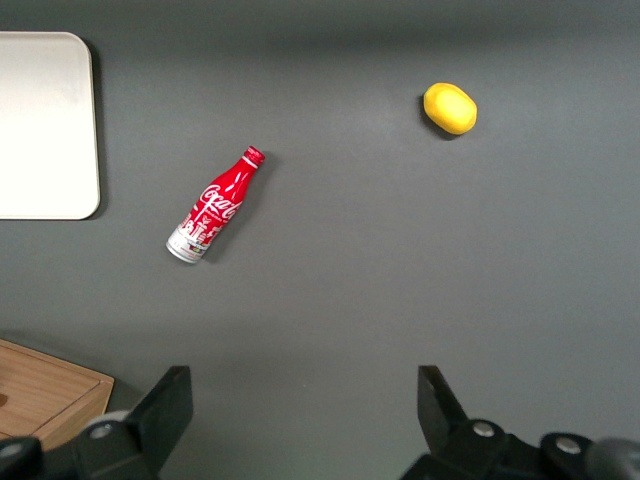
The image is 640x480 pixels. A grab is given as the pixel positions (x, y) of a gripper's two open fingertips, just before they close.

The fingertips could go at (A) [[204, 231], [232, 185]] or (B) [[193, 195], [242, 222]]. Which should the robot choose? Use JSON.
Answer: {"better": "B", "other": "too_narrow"}

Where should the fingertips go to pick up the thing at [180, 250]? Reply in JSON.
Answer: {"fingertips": [[201, 188], [240, 220]]}

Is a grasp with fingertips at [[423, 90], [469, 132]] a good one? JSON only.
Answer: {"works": true}

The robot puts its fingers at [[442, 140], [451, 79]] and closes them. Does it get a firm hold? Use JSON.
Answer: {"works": true}

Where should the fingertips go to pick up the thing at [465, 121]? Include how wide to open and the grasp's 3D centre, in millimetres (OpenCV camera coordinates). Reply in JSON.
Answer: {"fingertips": [[432, 131], [463, 88]], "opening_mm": 74, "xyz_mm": [175, -186, 546]}

